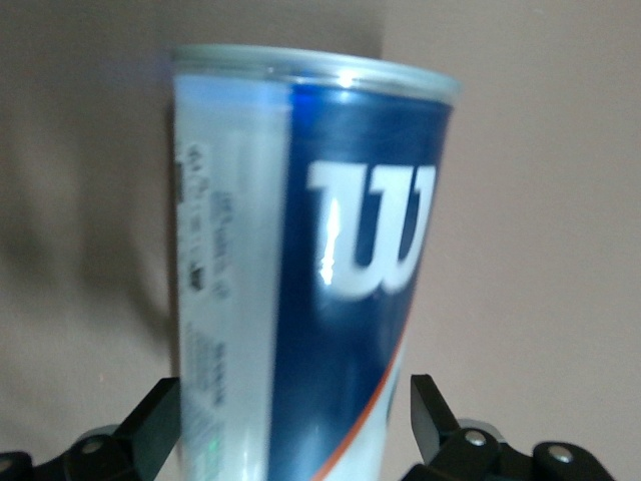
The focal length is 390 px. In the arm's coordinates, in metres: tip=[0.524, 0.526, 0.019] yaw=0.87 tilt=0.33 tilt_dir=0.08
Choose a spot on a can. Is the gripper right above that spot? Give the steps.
Can: pixel (307, 150)
Going straight down, the gripper lands at: (297, 383)
Error right in the image ~ -0.002 m
Error up in the image ~ 0.100 m
Image right, in the arm's axes = (cos(yaw), sin(yaw)) = (cos(0.87), sin(0.87)) = (0.645, 0.764)
Image up, in the arm's axes = (-sin(yaw), cos(yaw)) = (-0.764, 0.645)
Move = error right * image right + error up * image up = -0.002 * (0.645, 0.764) + 0.100 * (-0.764, 0.645) = (-0.078, 0.063) m
Goal = tip + move = (0.524, 0.526) + (-0.078, 0.063) = (0.446, 0.589) m
Distance to move = sqrt((-0.078)**2 + 0.063**2) = 0.100 m
Lined up (within 0.02 m)? 0.100 >= 0.02, so no
